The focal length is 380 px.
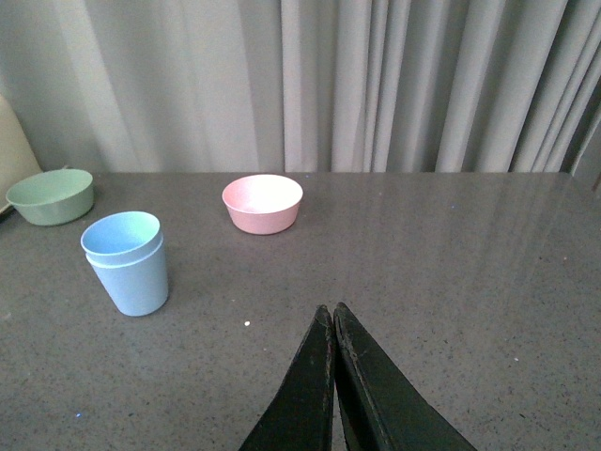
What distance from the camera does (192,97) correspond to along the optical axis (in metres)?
0.663

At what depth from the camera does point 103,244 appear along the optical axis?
1.313 feet

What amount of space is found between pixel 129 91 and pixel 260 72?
0.234 metres

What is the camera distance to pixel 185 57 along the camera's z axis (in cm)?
62.3

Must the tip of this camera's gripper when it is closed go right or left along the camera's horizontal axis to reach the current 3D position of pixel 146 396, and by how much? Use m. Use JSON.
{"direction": "left", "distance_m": 0.146}

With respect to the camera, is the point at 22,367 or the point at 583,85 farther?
the point at 583,85

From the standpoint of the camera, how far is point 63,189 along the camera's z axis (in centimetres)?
63.1

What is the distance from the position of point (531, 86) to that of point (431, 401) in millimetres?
550

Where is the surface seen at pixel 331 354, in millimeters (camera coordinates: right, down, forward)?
(7, 26, 78)

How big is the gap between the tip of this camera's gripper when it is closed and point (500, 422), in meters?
0.301

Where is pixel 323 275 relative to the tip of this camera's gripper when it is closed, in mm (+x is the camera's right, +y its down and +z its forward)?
(21, 35, 371)

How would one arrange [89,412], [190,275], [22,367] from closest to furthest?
[89,412] < [22,367] < [190,275]

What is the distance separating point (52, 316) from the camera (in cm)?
41.4

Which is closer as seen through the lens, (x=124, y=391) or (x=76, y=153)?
(x=124, y=391)

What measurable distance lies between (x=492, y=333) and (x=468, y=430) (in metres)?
0.123

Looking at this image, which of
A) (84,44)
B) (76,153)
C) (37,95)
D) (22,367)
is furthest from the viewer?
(76,153)

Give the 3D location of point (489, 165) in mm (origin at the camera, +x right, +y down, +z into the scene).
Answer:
(365, -124, 718)

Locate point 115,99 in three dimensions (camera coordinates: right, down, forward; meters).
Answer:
(-0.322, -0.227, 0.644)

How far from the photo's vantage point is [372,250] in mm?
518

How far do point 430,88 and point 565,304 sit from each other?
40.6cm

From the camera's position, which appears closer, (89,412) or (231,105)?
(89,412)

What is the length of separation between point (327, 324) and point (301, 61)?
1.939ft

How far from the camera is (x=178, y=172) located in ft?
2.435

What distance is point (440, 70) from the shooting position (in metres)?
0.642

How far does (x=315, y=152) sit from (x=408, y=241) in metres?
0.281

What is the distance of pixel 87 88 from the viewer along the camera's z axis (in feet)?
2.103

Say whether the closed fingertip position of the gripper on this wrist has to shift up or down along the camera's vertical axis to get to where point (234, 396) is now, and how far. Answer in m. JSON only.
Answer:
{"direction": "down", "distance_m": 0.127}
